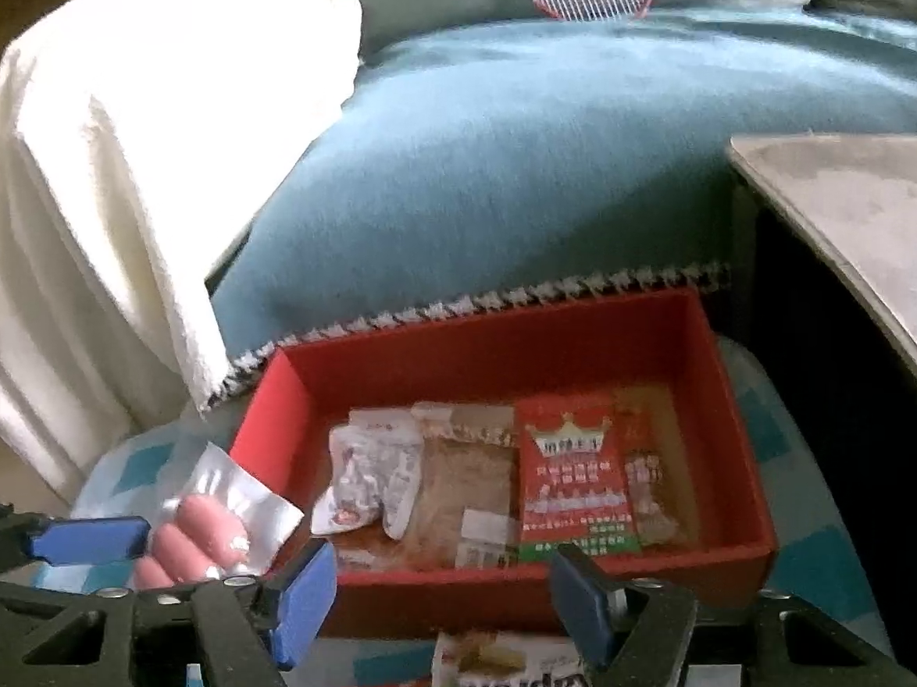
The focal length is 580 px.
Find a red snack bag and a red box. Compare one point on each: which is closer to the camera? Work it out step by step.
Red snack bag: at (574, 497), depth ≈ 29.7 cm
Red box: at (631, 339), depth ≈ 36.0 cm
Comparison: 29.7 < 36.0
Closer: red snack bag
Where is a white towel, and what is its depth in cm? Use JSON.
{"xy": [154, 109], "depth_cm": 31.2}
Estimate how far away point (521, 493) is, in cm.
30.9
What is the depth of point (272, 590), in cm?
10.3
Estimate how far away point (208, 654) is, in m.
0.07
